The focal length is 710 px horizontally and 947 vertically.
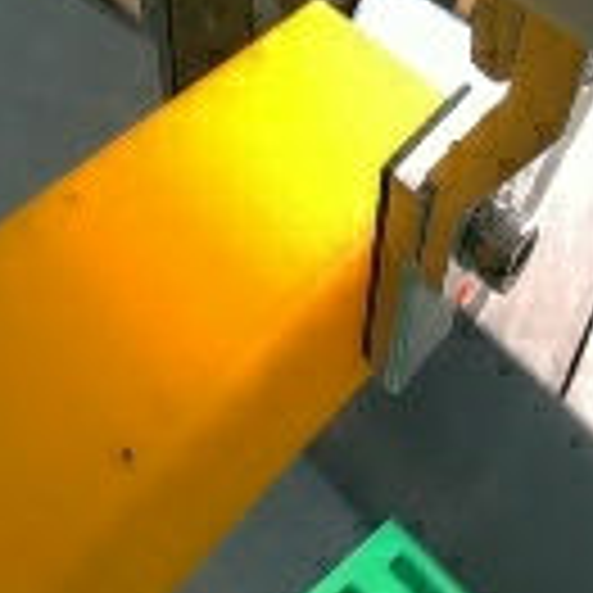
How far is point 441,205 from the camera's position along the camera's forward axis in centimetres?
10.6

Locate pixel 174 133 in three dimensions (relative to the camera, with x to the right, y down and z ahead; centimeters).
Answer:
(-2.2, -2.1, 12.5)

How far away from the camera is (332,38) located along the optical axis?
14.2 centimetres

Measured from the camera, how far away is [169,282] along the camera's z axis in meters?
0.109

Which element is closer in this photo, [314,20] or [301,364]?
[301,364]

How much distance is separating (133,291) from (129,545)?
0.029 m

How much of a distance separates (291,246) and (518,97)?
37mm

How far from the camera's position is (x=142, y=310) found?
4.17 inches

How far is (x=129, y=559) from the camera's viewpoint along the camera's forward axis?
95mm

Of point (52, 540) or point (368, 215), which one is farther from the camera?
point (368, 215)

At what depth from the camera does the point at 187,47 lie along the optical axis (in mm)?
140

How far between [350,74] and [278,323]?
0.047 m

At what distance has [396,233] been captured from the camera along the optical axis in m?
0.109

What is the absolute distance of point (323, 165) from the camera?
0.124 m

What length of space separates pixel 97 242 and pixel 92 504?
35 mm

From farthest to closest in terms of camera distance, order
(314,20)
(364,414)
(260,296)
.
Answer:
(364,414) → (314,20) → (260,296)

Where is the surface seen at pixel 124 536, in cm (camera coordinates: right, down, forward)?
(-2.3, 2.4, 9.2)

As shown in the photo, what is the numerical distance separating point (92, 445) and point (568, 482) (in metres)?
0.482

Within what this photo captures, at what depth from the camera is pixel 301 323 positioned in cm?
10.9

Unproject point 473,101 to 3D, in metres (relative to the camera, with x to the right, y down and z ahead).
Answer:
(0.027, -0.022, 0.112)

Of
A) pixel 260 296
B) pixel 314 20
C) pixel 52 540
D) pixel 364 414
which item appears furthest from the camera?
pixel 364 414

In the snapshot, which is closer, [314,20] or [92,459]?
[92,459]

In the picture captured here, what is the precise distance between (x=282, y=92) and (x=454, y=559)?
445mm
